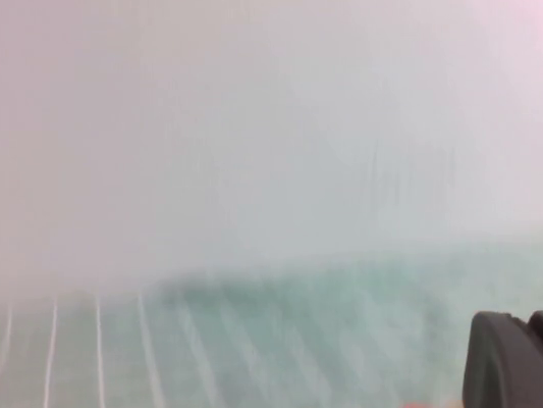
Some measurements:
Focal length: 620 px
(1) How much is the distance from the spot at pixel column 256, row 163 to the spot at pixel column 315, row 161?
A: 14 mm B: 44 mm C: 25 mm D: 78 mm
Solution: D
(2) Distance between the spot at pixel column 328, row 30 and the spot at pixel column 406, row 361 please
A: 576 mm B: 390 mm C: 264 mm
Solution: B
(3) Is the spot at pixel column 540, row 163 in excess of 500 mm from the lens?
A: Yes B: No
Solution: A
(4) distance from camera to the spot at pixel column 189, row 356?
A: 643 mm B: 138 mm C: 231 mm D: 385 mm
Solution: A
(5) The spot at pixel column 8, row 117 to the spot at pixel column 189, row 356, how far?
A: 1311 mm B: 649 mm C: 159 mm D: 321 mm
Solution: D
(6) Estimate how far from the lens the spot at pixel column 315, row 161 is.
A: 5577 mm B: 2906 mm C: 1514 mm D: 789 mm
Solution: D
